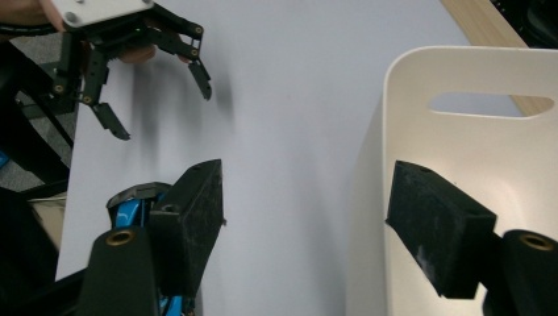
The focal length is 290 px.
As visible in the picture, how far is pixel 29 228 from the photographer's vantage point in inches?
14.06

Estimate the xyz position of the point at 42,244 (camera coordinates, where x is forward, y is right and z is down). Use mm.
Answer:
(353, -294, 107)

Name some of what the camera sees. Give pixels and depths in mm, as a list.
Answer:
- car (126, 200): 262 mm

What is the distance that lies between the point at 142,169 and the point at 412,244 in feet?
0.961

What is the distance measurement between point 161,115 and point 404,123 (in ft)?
0.877

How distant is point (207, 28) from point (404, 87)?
1.025 feet

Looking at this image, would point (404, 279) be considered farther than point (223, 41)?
No

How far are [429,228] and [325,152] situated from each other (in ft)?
0.766

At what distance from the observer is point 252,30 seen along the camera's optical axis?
0.400 meters

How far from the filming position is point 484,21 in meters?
0.402

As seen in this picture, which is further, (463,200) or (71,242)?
(71,242)

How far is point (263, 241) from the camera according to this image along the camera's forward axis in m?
0.271

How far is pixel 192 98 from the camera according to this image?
0.351 meters

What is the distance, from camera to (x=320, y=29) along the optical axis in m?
0.394

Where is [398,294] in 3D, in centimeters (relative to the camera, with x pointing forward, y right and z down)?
(24.2, 10.2, 11.6)

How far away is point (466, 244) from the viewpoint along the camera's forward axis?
2.61 inches

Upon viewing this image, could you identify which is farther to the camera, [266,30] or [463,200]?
[266,30]

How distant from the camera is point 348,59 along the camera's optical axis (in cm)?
36.8
